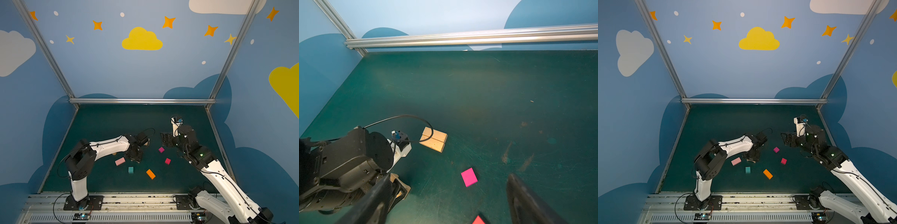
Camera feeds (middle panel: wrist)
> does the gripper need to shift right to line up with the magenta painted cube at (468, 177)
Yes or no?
yes
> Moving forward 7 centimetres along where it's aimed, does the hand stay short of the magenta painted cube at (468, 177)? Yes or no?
yes
